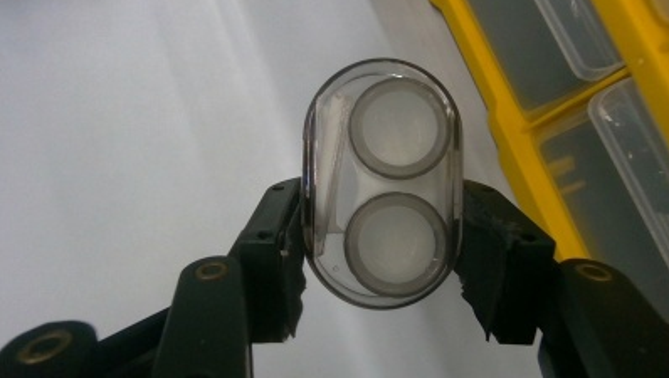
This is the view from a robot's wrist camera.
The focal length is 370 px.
Question: Is the spot at (300, 64) nearer the camera than the spot at (377, 284) is? Answer yes or no.
Answer: no

Question: Give me the range from the camera to the spot at (291, 128). Use a full sentence.
Answer: The z-distance from the camera to the spot at (291, 128) is 24.7 centimetres.

Question: Which one is closer up, the spot at (195, 246) or the spot at (616, 281)? Use a full sentence.
Answer: Comparing the spot at (195, 246) and the spot at (616, 281), the smaller distance from the camera belongs to the spot at (616, 281).

Question: Please report the distance between the lens and the spot at (98, 17). Use a full sentence.
Answer: From the viewpoint of this photo, the spot at (98, 17) is 25.9 centimetres away.

Question: Give me the depth of the spot at (105, 269). Use a full sentence.
Answer: The photo places the spot at (105, 269) at a depth of 23.5 centimetres.

